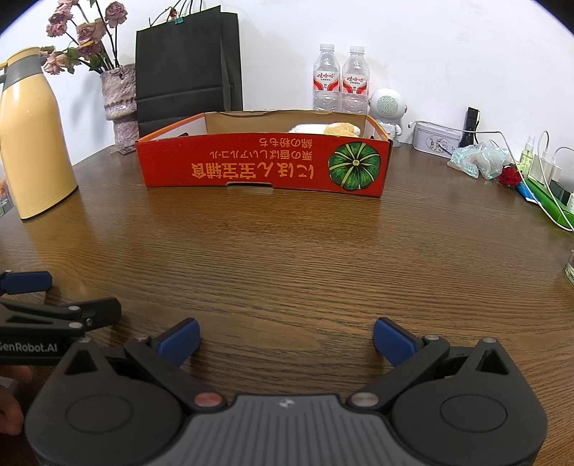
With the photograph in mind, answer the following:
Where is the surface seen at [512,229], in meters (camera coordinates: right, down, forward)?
(0.300, -0.039, 0.257)

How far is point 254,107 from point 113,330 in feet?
2.05

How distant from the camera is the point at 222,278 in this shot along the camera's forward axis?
0.637 feet

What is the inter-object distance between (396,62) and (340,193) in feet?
1.48

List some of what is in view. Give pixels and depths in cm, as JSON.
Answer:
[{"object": "wooden table", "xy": [287, 251], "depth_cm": 22.0}, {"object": "red cardboard box", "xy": [263, 163], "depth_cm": 29.4}]

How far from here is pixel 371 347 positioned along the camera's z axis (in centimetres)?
14.6

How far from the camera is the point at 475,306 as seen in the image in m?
0.17

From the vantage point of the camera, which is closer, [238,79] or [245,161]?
[245,161]

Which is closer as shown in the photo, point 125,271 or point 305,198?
point 125,271

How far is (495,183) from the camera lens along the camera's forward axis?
1.284ft

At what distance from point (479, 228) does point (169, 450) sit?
0.34 metres

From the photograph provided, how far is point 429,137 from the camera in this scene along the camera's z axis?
1.600ft

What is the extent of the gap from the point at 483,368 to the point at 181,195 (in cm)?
33.6

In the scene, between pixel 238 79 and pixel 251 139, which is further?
pixel 238 79

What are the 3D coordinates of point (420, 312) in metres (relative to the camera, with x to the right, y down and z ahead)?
(0.093, 0.037, 0.166)

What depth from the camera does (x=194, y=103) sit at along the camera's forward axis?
1.650 ft

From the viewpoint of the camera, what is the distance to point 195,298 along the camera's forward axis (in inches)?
7.01

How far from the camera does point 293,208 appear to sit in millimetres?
278
